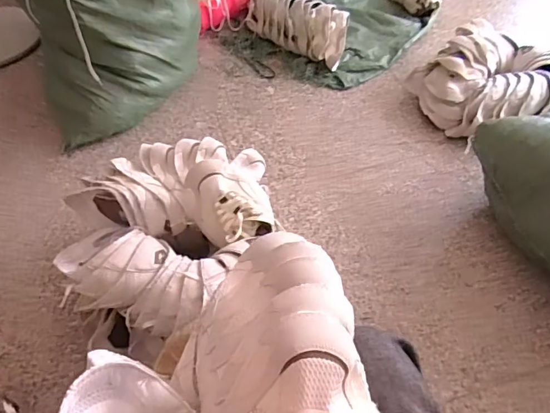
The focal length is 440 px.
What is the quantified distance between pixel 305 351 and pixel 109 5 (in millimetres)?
1030

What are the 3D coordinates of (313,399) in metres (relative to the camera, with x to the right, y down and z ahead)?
(0.028, 0.139, 0.317)

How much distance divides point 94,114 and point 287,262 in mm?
1007

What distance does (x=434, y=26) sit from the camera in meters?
1.657

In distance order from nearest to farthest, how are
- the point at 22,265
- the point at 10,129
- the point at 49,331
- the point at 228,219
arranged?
the point at 228,219 → the point at 49,331 → the point at 22,265 → the point at 10,129

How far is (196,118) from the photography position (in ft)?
4.420

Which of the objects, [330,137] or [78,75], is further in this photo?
[330,137]

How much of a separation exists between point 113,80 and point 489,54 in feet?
3.711

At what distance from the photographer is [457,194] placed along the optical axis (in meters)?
1.173

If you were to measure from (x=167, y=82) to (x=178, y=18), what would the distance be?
175 millimetres

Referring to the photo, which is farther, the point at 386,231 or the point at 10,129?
the point at 10,129

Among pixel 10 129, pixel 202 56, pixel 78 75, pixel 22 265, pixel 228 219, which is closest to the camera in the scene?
pixel 228 219

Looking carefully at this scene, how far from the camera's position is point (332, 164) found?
4.080 feet

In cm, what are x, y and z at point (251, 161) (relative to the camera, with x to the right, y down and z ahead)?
(-4.9, -9.3, 91.6)

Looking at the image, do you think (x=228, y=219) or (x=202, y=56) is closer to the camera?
(x=228, y=219)

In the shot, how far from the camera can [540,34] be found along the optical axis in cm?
175.5

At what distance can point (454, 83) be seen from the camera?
1309mm

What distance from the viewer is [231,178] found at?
84.1 centimetres

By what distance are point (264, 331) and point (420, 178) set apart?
96.5 centimetres

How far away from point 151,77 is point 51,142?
0.337 metres

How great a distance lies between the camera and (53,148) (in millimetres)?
1246

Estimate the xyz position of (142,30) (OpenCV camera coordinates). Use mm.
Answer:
(-344, -454, 1159)

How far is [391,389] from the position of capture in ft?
1.368
